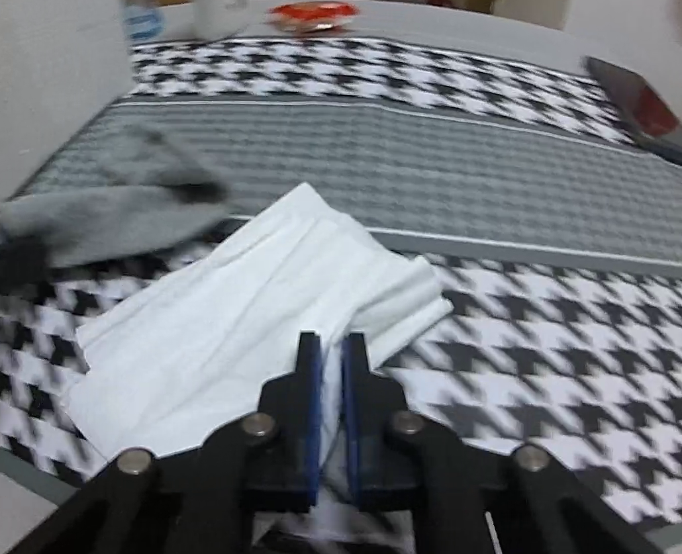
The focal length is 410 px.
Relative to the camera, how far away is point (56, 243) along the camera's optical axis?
136 mm

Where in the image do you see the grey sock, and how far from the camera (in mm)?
(118, 213), 148 mm

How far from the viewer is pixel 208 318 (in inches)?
5.33

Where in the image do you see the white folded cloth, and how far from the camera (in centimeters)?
(257, 292), 14.2 centimeters

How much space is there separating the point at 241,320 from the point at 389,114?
0.521ft

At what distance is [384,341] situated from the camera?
0.14 meters

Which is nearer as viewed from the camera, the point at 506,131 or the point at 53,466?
the point at 53,466

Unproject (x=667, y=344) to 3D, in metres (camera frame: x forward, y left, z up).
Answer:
(0.133, -0.143, -0.034)

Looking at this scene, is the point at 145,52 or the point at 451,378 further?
the point at 145,52

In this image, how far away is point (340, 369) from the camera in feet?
0.41

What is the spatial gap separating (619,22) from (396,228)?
1347mm

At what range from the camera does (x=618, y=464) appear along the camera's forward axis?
10.5 cm

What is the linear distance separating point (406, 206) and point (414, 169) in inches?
1.13

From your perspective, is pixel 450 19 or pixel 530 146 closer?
pixel 530 146

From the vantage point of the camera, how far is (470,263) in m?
0.16

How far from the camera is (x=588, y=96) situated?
10.79 inches

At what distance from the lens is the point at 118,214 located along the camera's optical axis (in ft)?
0.49

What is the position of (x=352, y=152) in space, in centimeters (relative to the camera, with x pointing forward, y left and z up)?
(20.3, -0.6, 6.4)

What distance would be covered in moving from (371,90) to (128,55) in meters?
0.18
